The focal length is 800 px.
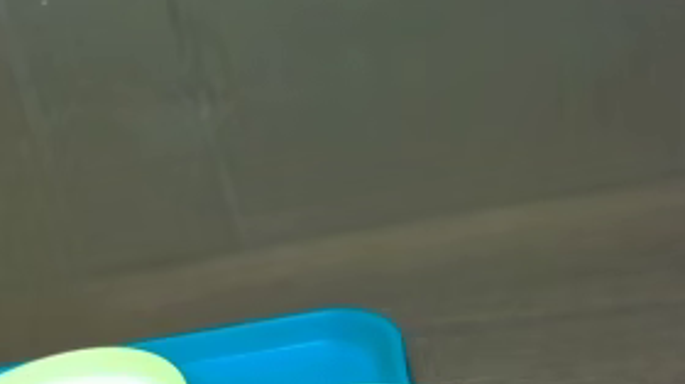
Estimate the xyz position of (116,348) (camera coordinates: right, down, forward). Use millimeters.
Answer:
(-157, 108, 530)

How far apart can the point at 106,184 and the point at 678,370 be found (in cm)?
44.4

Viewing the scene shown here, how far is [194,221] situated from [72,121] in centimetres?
12.8

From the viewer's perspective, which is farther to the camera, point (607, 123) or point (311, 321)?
point (607, 123)

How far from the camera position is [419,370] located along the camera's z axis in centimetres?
44.1

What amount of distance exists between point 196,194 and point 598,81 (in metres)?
0.309

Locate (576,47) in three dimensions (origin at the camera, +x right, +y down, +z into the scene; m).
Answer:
(0.158, -0.098, 0.584)

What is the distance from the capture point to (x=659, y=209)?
1.864 ft

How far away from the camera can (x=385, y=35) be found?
0.590 m

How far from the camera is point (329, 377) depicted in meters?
0.443

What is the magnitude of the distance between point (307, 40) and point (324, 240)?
154mm

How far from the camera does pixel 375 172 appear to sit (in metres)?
0.626

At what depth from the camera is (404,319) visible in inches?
19.54

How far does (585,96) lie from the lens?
0.595 m

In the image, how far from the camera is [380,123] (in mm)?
612

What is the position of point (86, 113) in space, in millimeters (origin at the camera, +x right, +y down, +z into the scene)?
(-206, -63, 626)

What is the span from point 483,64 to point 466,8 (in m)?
0.041

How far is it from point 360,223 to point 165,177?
0.533ft

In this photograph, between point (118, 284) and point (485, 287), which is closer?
point (485, 287)

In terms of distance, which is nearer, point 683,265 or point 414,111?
point 683,265

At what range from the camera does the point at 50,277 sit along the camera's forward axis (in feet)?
2.221
